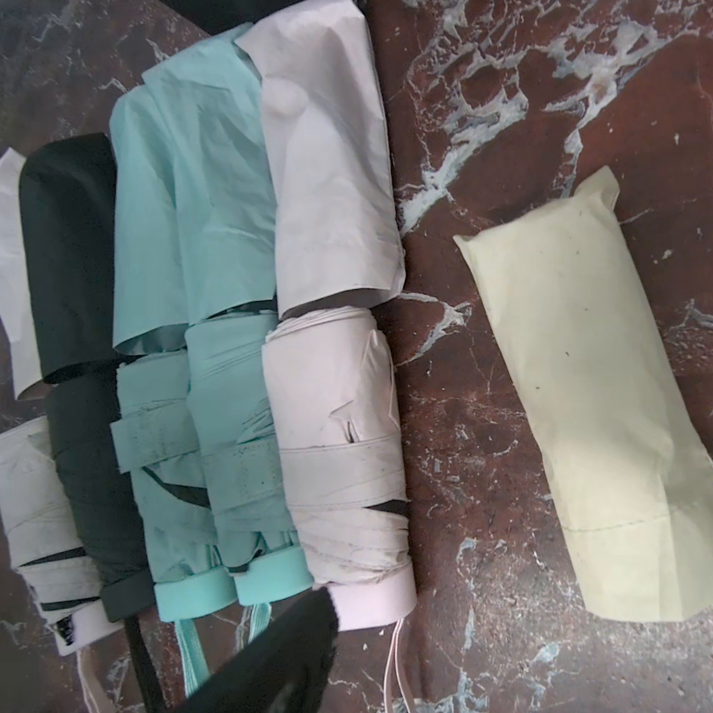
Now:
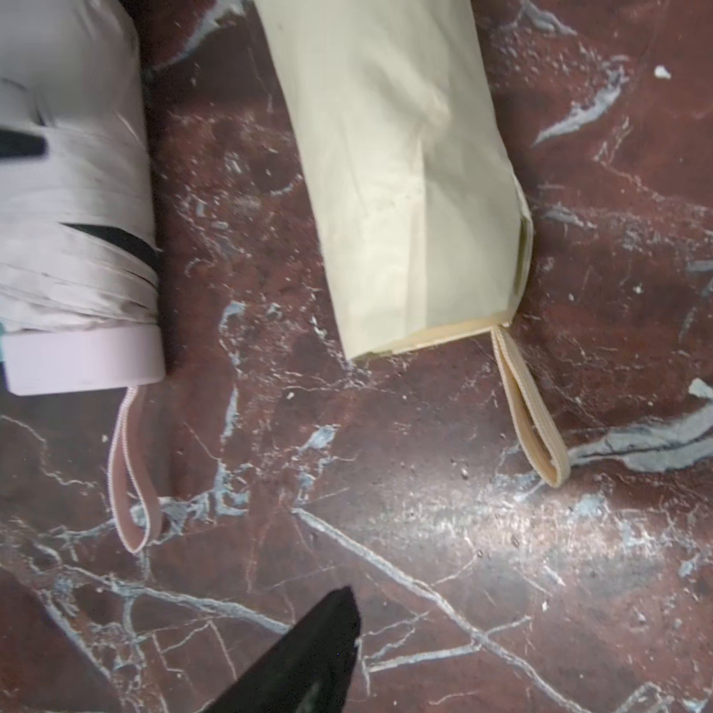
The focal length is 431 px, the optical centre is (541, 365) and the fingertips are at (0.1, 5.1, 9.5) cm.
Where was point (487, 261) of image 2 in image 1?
[712, 548]
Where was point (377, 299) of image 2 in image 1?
[632, 586]
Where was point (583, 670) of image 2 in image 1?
out of view
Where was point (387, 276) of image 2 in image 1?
[640, 571]
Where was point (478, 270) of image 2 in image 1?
[708, 558]
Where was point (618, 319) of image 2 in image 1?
out of view
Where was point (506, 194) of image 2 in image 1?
[712, 482]
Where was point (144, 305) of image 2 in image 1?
[405, 549]
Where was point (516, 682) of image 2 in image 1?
out of view
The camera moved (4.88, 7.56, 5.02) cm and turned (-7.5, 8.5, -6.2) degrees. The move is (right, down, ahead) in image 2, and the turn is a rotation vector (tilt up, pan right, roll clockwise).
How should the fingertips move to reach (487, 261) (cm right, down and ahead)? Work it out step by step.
In image 1: (712, 548)
Lens distortion: small, but non-square pixels can throw off triangulation
Depth by eye ≈ 12.3 cm
Right of the camera ≈ -1.5 cm
Down from the camera ≈ -2.8 cm
Offset = (right, down, depth) − fingertips = (-1.5, -2.8, 12.3) − (0.1, 5.1, 9.5) = (-1.6, -7.9, 2.8) cm
If I closed now, would that point be between the fingertips? no
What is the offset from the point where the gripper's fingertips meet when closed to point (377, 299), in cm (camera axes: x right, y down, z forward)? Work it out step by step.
In image 1: (632, 586)
Lens distortion: small, but non-square pixels can throw off triangulation
Depth by eye ≈ 12.5 cm
Right of the camera = (x − centre x) × depth ÷ focal length = (377 − 541) × 12.5 ÷ 431 = -4.8 cm
Down from the camera = (y − centre y) × depth ÷ focal length = (299 − 365) × 12.5 ÷ 431 = -1.9 cm
Offset = (right, down, depth) − fingertips = (-4.8, -1.9, 12.5) − (0.1, 5.1, 9.5) = (-4.9, -7.0, 3.0) cm
If I closed now, would that point be between the fingertips? no
